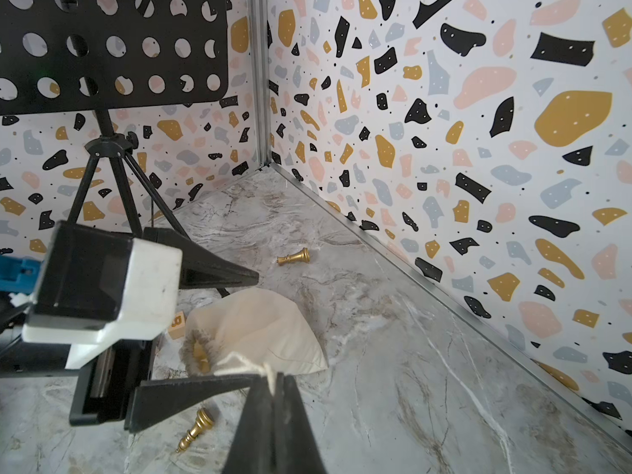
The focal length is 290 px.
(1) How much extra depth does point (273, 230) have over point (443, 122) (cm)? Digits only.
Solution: 19
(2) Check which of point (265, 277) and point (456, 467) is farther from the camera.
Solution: point (265, 277)
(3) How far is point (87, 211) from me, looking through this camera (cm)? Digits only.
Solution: 57
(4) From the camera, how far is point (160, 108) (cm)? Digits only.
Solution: 58
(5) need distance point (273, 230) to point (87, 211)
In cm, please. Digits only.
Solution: 42
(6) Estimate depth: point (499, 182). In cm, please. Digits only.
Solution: 46
